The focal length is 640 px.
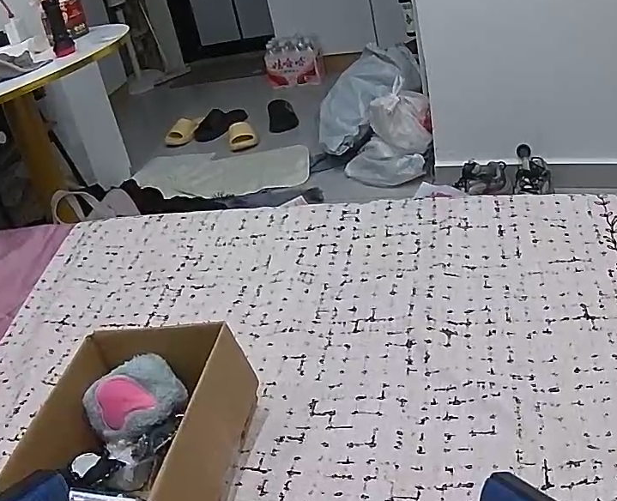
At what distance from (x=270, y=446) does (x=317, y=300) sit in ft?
0.727

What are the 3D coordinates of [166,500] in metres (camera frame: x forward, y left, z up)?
(0.397, 0.094, -0.166)

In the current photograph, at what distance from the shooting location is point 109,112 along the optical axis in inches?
85.33

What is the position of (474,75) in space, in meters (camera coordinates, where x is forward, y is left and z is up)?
(1.655, -0.448, 0.477)

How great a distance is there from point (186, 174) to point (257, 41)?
1572 millimetres

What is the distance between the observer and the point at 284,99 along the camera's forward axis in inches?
98.13

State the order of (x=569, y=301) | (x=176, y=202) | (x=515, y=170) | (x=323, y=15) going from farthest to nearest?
(x=323, y=15) → (x=176, y=202) → (x=515, y=170) → (x=569, y=301)

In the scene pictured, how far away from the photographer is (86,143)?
205.1 cm

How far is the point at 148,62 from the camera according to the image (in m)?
3.472

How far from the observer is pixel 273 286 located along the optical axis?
768mm

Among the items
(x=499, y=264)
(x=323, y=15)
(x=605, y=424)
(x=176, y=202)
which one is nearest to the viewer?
(x=605, y=424)

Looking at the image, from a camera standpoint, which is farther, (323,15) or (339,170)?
(323,15)

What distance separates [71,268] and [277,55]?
2114 millimetres

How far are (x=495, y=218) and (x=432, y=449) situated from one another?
375 millimetres

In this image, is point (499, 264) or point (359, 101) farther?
point (359, 101)

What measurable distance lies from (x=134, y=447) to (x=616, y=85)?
1563 millimetres

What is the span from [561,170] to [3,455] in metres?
1.574

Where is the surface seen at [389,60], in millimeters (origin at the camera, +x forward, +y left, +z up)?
(1931, -253, 595)

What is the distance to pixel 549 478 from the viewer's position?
18.33 inches

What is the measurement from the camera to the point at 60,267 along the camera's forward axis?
0.919 m

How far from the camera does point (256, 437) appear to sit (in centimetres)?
54.8

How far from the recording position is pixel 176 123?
2.569m

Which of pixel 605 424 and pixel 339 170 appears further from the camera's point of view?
pixel 339 170
